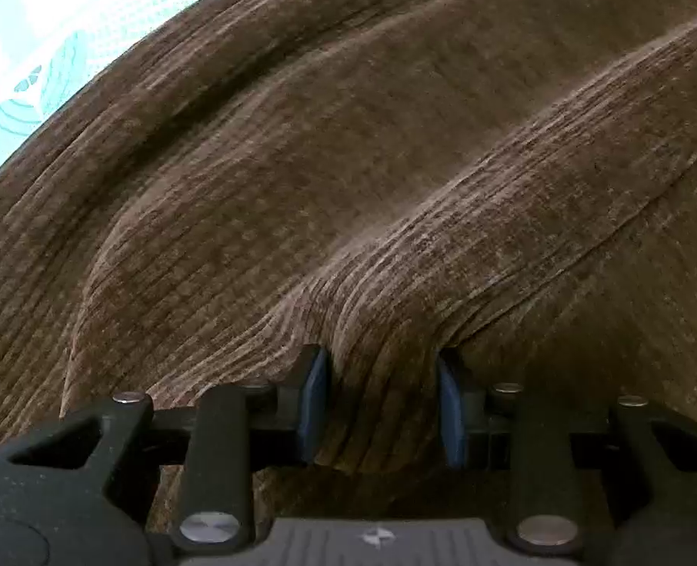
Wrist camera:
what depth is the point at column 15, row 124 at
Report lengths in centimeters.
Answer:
Roughly 24.2 centimeters from the viewpoint.
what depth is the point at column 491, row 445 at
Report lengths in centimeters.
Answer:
Roughly 9.7 centimeters from the viewpoint.
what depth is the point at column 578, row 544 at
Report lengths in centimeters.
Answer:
Roughly 5.9 centimeters from the viewpoint.
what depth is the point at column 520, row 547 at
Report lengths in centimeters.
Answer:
Roughly 6.1 centimeters from the viewpoint.
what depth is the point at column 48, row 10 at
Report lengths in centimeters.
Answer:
Roughly 25.7 centimeters from the viewpoint.
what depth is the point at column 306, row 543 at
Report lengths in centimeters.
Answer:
Roughly 6.3 centimeters from the viewpoint.
